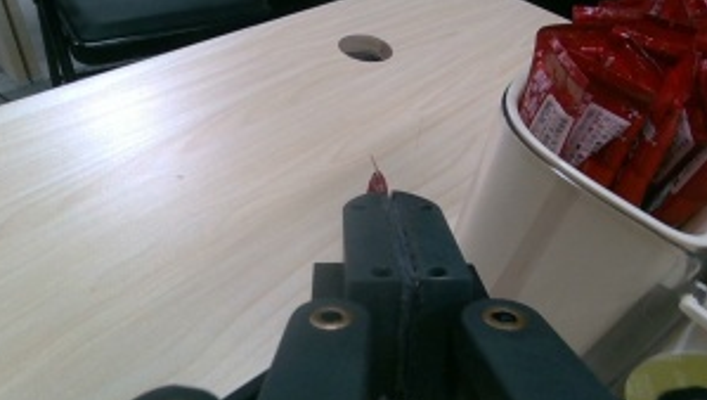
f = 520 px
Measured from the camera, the point at (537, 74) is 0.158 m away.
The point at (22, 131) lies at roughly 0.322 m from the camera.
Measured from the camera, the point at (604, 202) is 0.139 m away.
The distance from the point at (656, 282) to the point at (500, 185) is 0.052 m.
From where the picture was taken, the point at (235, 157) is about 0.334 m away.
The distance of the point at (537, 74) from the point at (604, 202) is about 0.045 m.
Of the point at (656, 282) and the point at (573, 379), the camera is closer to the point at (573, 379).
Looking through the camera, the point at (500, 185) is about 0.168 m away.
